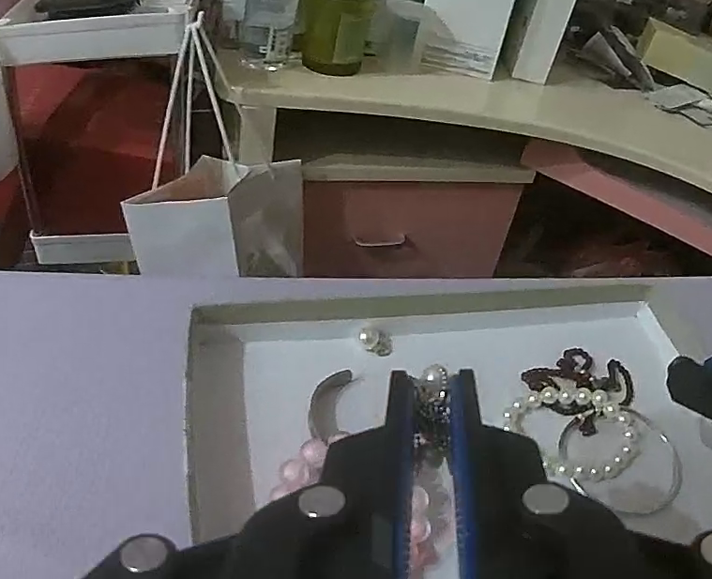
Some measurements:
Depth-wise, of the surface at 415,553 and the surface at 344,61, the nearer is the surface at 415,553.
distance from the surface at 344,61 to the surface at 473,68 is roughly 17.9 cm
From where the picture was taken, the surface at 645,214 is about 65.9 cm away.
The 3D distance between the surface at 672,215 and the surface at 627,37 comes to 37.9 cm.
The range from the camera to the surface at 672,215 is 64.1 cm.
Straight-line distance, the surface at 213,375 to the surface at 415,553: 13.3 cm.
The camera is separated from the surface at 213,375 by 29.1 cm.
